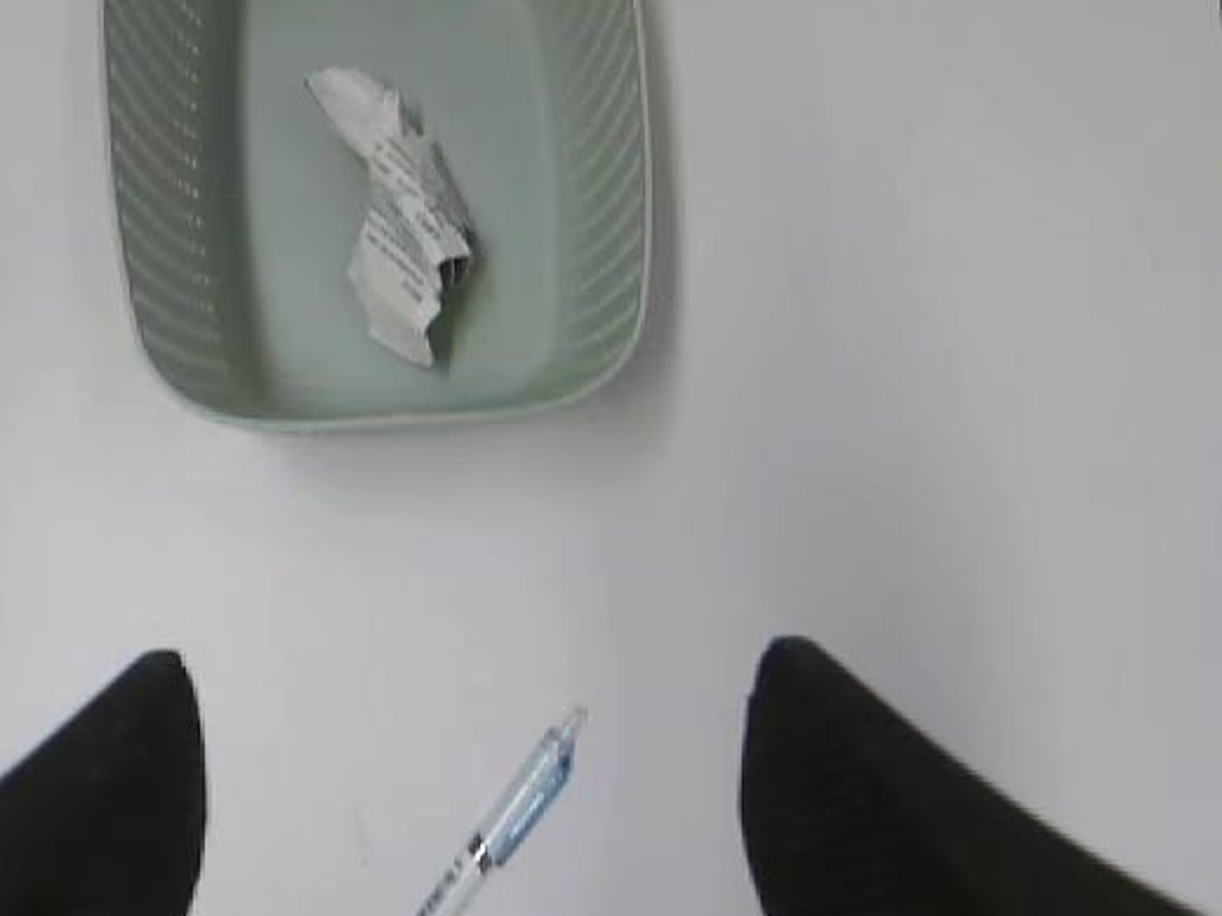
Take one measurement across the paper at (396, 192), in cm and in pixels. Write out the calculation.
Real size ≈ 10.0 cm
Edge pixels: (372, 79), (434, 362)
Size in pixels = √((434 − 372)² + (362 − 79)²) = 290 px
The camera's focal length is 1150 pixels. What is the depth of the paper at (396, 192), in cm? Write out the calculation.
Distance from the camera = focal length × real size / size in pixels = 1150 × 10.0 / 290 = 39.7 cm
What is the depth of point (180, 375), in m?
0.34
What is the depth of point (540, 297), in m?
0.41
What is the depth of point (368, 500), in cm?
40.4
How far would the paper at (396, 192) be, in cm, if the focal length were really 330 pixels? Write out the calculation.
Distance from the camera = focal length × real size / size in pixels = 330 × 10.0 / 290 = 11.4 cm
